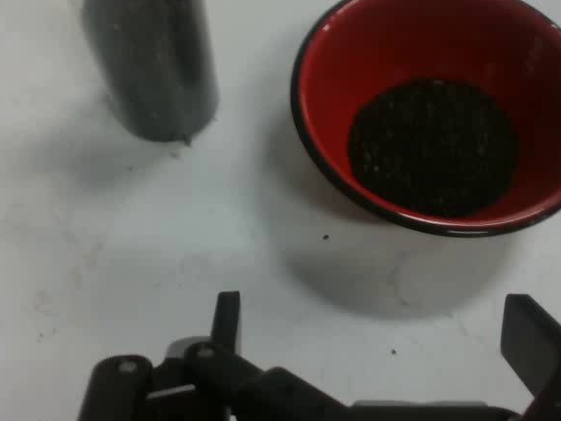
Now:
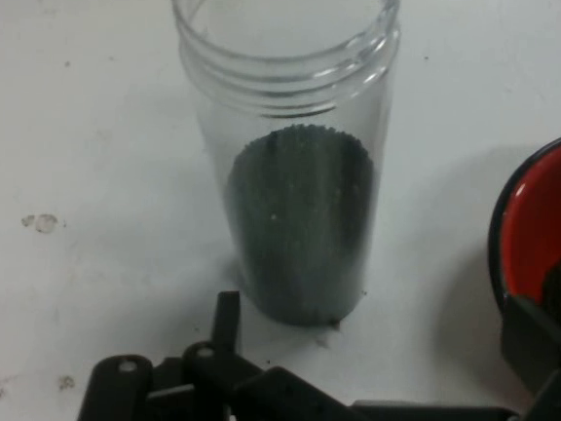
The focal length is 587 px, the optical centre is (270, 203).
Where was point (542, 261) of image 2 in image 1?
[357, 96]
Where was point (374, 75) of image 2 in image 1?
out of view
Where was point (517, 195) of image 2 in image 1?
[326, 29]
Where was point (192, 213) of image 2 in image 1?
[75, 51]
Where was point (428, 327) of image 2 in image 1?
[263, 147]
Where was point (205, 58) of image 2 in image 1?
out of view
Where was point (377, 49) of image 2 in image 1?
out of view
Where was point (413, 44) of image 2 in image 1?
out of view
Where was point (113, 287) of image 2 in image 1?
[1, 107]
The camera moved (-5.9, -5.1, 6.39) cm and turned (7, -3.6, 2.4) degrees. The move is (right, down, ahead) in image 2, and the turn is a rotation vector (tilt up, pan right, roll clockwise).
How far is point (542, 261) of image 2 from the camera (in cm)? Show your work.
Match in image 1: (357, 96)
Lens distortion: small
Corrected for the turn = (357, 96) rotated by (-7, 3.6, -2.4) degrees = (390, 164)
Parallax in x = 390 - 542 = -152 px
Pixels from centre = 390 - 270 = 120 px
Depth = (focal length * move right - pixels from centre * move ahead) / parallax = (587 * (-5.9) - 120 * 6.39) / (-152) = (-3463.3 - 766.8) / (-152) = -4230.1 / (-152) = 27.8 cm
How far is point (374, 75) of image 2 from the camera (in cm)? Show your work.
Match in image 1: out of view, so can't triangulate
Estimated depth ~ 16.0 cm
